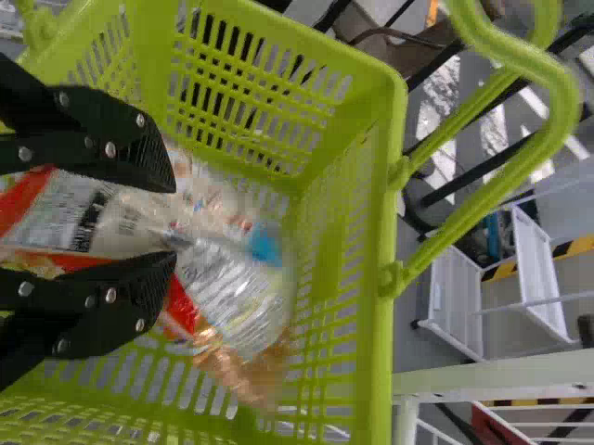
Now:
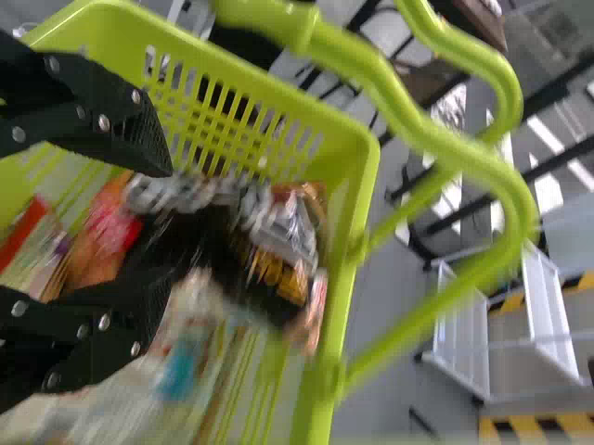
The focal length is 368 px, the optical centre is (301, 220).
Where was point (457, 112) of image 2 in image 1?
[450, 84]
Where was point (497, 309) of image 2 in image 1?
[489, 277]
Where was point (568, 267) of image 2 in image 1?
[558, 234]
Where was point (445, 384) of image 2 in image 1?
[441, 349]
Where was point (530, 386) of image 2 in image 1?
[521, 347]
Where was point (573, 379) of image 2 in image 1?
[561, 338]
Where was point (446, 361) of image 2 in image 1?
[441, 327]
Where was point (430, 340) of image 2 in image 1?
[426, 309]
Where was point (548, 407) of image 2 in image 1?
hidden
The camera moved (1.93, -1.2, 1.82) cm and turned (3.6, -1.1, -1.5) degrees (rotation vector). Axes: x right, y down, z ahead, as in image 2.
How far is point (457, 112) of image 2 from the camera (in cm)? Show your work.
Match in image 1: (450, 84)
Lens distortion: small
Corrected for the turn = (450, 84) rotated by (-3.6, 1.1, 1.5) degrees = (458, 113)
Shift in x = 458 - 457 = 1 px, too small to triangulate
Estimated depth: about 308.3 cm
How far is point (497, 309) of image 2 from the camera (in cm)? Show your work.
Match in image 1: (489, 277)
Lens distortion: small
Corrected for the turn = (489, 277) rotated by (-3.6, 1.1, 1.5) degrees = (498, 307)
Shift in y = 307 - 309 = -2 px, too small to triangulate
Estimated depth: about 186.9 cm
